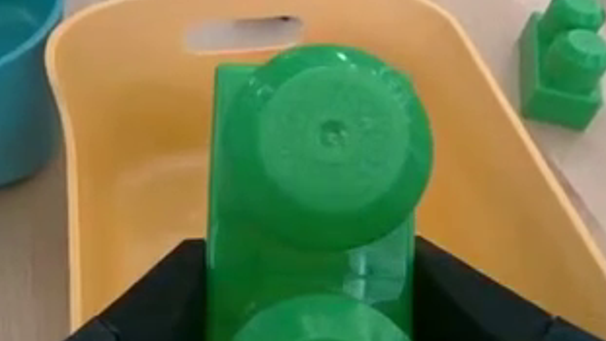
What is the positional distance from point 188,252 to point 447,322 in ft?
0.128

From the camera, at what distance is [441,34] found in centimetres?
22.5

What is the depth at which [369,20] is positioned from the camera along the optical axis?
235mm

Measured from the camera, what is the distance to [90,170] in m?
0.221

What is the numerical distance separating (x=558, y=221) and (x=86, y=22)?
0.158 metres

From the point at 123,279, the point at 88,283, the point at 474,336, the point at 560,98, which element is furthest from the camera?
the point at 560,98

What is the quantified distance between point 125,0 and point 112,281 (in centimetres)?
9.9

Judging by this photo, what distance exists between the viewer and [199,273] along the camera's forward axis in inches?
3.47

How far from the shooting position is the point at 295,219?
0.071 metres

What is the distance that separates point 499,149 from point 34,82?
0.501 feet

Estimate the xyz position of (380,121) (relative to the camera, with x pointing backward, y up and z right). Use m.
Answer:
(-0.073, 0.006, 0.009)

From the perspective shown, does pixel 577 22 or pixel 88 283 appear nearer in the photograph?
pixel 88 283

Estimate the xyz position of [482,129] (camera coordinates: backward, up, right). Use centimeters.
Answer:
(-21.0, 1.3, 5.7)

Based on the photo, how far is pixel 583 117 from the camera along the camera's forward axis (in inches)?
12.04

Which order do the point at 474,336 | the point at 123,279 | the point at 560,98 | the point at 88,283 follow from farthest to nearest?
the point at 560,98
the point at 123,279
the point at 88,283
the point at 474,336

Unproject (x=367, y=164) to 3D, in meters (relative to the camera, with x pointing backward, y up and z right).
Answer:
(-0.071, 0.001, 0.007)

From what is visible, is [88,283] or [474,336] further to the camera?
[88,283]

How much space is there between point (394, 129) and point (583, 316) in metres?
0.120

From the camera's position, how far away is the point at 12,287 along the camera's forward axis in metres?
0.219

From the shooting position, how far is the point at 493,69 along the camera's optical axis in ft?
1.091

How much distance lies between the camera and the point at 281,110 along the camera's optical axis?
0.232 feet

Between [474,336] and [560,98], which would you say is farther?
[560,98]

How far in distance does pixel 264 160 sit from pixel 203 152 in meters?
0.195
